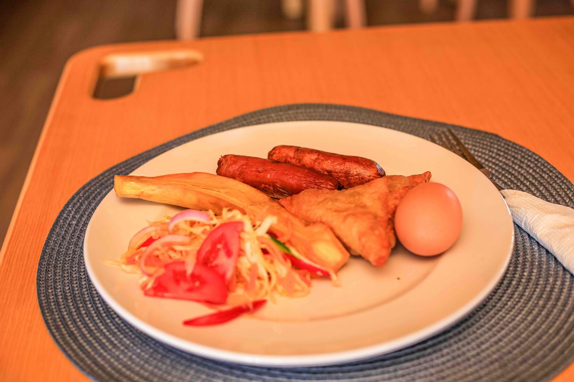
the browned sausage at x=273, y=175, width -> 2.4 cm
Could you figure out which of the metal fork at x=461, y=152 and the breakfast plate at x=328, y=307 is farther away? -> The metal fork
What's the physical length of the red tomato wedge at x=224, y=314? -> 4.9 cm
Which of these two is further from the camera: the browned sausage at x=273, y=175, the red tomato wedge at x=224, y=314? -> The browned sausage
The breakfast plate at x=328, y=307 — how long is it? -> 25.3 cm
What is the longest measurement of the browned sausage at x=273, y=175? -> 8.7 cm
